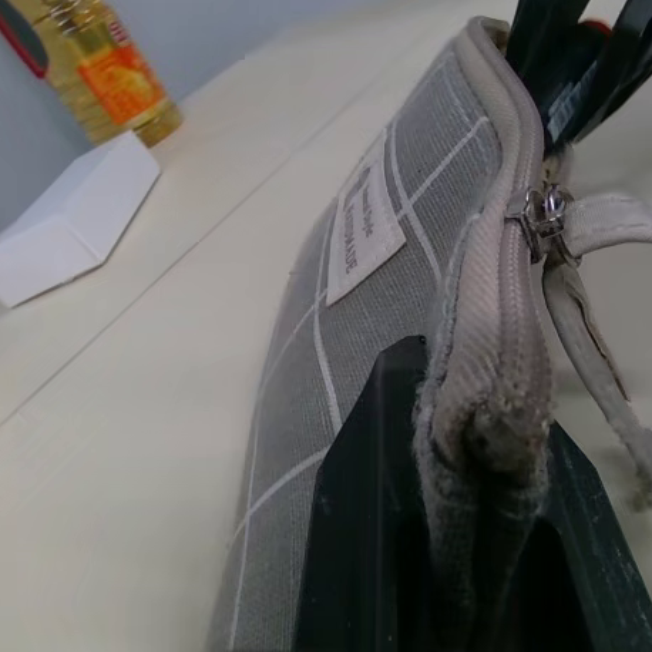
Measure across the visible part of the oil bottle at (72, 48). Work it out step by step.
Physical size: about 10.0 cm
Opposite edges: (35, 75), (118, 17)
Apparent size = sqrt((118 - 35)^2 + (75 - 17)^2) = 101 px
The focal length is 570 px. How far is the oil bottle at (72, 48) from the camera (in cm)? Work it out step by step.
Distance from the camera = focal length * physical size / apparent size = 570 * 10.0 / 101 = 56.4 cm
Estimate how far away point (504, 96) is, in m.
0.115
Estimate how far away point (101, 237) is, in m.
0.383
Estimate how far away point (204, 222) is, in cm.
35.6
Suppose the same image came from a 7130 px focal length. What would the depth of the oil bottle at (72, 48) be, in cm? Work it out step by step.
Distance from the camera = focal length * physical size / apparent size = 7130 * 10.0 / 101 = 705.9 cm
